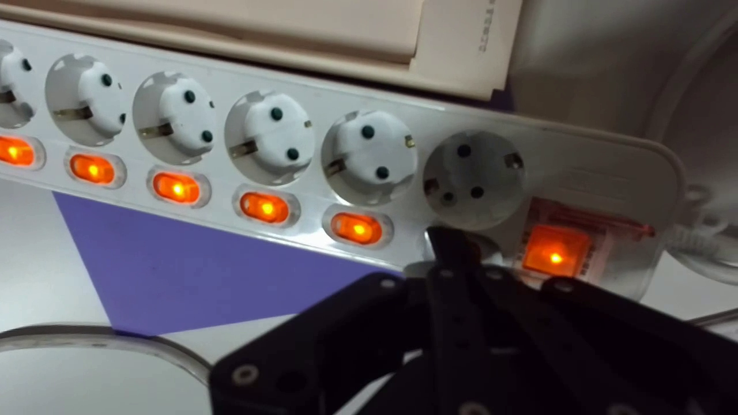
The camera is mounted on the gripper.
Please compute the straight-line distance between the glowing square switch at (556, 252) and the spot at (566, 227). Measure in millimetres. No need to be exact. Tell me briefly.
distance from the glowing square switch at (556, 252) to the spot at (566, 227) is roughly 11 millimeters
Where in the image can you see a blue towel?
I can't see the blue towel here.
